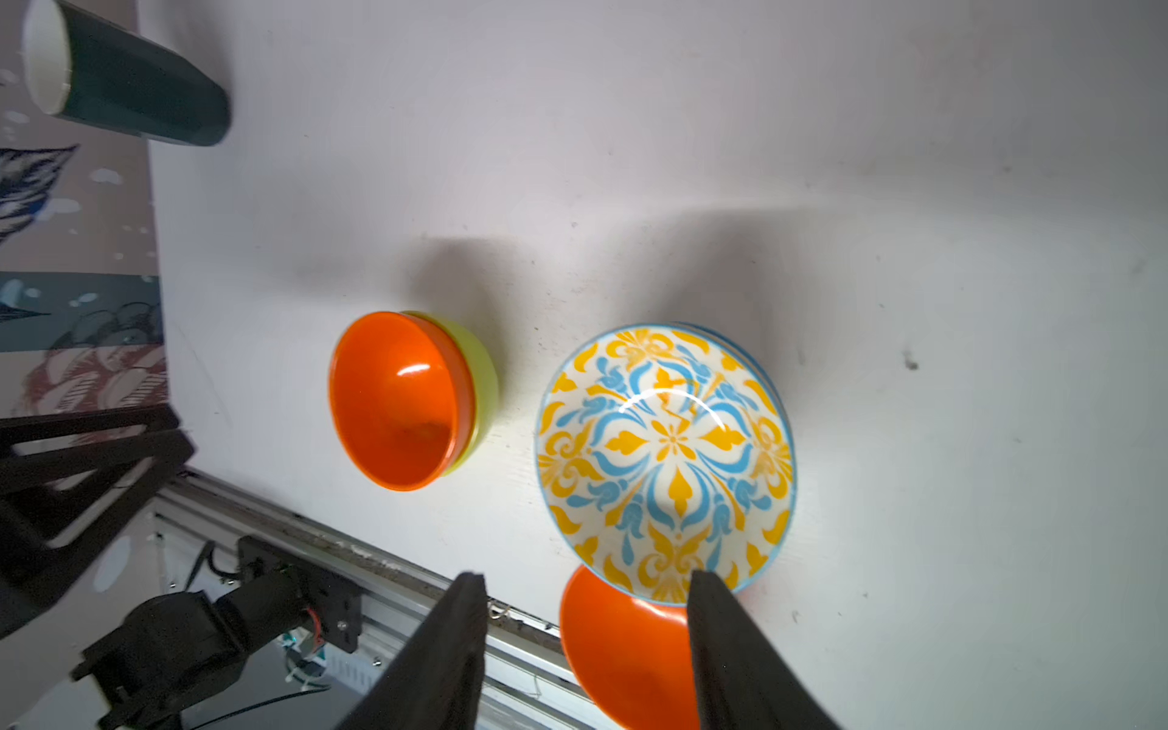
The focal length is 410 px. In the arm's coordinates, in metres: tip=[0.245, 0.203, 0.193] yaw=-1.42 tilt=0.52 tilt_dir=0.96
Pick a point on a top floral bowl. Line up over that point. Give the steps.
Top floral bowl: at (663, 432)
Going straight down, the gripper lands at: (685, 432)
Error right in the picture ≈ -0.011 m
Error up in the picture ≈ -0.001 m
Picture right, in the arm's axes = (cos(yaw), sin(yaw)) = (cos(-1.42), sin(-1.42)) = (0.150, -0.989)
Picture up, in the arm's axes = (-sin(yaw), cos(yaw)) = (0.989, 0.150)
Move = error right × picture right + error up × picture up = -0.011 × (0.150, -0.989) + (-0.001) × (0.989, 0.150) = (-0.003, 0.011) m
New position = tip + move = (0.245, 0.203) + (-0.003, 0.011) = (0.242, 0.214) m
Length of the move = √((-0.003)² + 0.011²) = 0.011 m
Lined up before the move (within 0.02 m)? 0.011 < 0.02, so yes
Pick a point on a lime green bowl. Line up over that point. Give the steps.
Lime green bowl: at (484, 378)
Going straight down, the gripper lands at: (685, 432)
Error right in the picture ≈ -0.138 m
Error up in the picture ≈ 0.018 m
Picture right, in the arm's axes = (cos(yaw), sin(yaw)) = (cos(-1.42), sin(-1.42)) = (0.150, -0.989)
Picture up, in the arm's axes = (-sin(yaw), cos(yaw)) = (0.989, 0.150)
Move = error right × picture right + error up × picture up = -0.138 × (0.150, -0.989) + 0.018 × (0.989, 0.150) = (-0.003, 0.139) m
New position = tip + move = (0.245, 0.203) + (-0.003, 0.139) = (0.242, 0.342) m
Length of the move = √((-0.003)² + 0.139²) = 0.139 m
Lined up before the move (within 0.02 m)? 0.139 ≥ 0.02, so no
